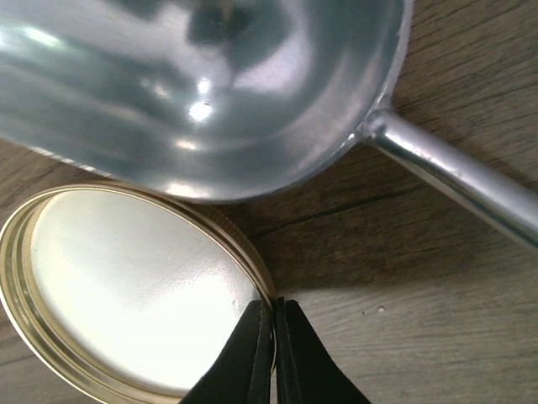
What is the current distance between the fingertips and the lid at 128,284?
=> 5.2 cm
